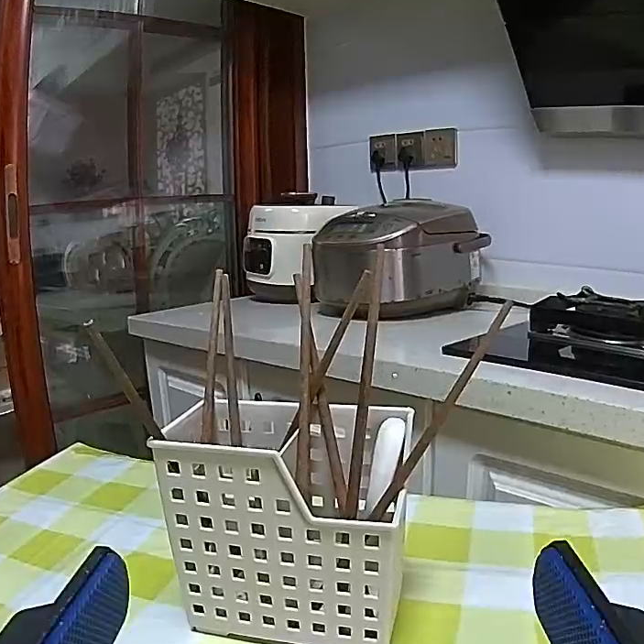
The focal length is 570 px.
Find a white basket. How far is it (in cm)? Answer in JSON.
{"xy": [275, 573], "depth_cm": 33.5}
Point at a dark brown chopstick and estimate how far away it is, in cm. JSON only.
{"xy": [443, 411], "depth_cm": 33.6}
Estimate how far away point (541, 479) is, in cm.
63.6
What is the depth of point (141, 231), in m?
1.370
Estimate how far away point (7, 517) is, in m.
0.523
